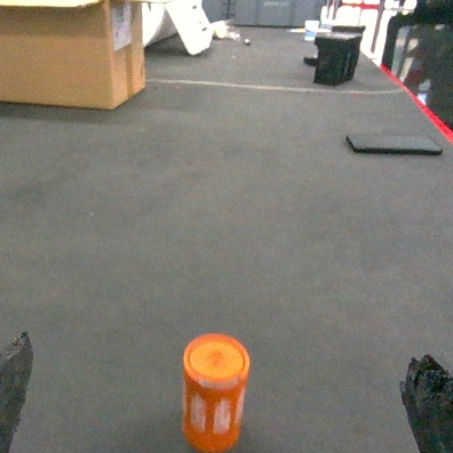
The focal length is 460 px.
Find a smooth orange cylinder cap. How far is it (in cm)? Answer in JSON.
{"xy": [215, 394], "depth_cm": 30.5}
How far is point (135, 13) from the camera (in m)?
1.20
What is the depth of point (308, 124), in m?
1.07
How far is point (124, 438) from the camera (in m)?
0.35
